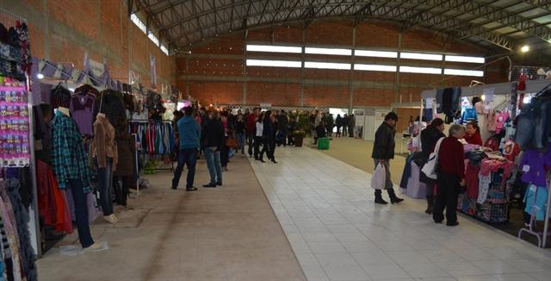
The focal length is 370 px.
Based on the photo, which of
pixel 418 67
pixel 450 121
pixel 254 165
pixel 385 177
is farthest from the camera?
pixel 418 67

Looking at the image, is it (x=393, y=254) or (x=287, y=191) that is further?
(x=287, y=191)

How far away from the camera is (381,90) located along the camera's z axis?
25.2m

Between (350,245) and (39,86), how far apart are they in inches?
146

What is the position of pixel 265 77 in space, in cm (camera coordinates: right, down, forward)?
(-64, -409, 2370)

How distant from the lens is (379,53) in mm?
24688

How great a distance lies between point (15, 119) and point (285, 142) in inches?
500

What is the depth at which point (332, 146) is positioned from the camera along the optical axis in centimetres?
1600

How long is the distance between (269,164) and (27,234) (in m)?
7.84

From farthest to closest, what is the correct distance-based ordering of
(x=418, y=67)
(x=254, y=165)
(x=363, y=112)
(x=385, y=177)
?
(x=418, y=67) > (x=363, y=112) > (x=254, y=165) > (x=385, y=177)

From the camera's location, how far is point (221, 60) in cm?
2320

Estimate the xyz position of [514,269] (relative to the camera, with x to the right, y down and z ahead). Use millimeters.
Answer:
(2300, 1239, 3531)

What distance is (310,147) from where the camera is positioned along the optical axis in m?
15.3

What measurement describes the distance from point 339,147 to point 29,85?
13344mm

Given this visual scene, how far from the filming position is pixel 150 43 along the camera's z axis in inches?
645

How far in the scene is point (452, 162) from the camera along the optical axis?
15.5 ft

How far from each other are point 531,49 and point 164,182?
24.8 m

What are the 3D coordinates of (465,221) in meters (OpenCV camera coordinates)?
(2.67, 1.13, 5.15)

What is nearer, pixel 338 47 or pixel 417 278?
pixel 417 278

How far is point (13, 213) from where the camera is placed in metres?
2.39

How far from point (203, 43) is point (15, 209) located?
70.8 ft

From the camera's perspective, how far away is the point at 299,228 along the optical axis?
4590 mm

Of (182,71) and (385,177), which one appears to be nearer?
(385,177)
